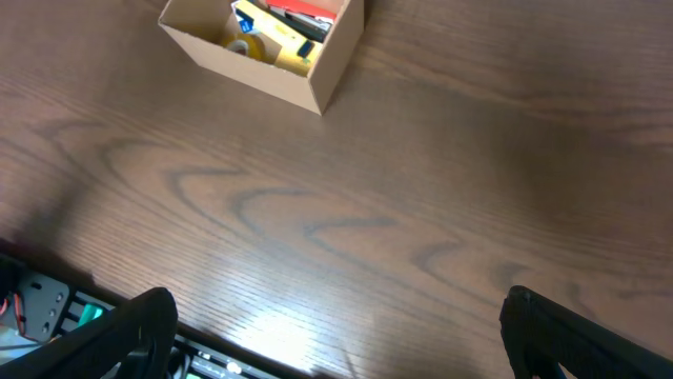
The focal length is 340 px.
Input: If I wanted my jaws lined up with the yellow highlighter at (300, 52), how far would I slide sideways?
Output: 4.5 cm left
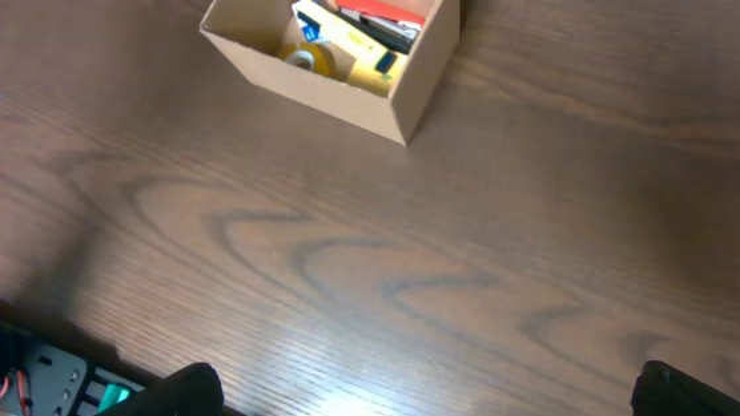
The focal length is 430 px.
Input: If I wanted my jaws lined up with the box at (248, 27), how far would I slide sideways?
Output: 17.0 cm left
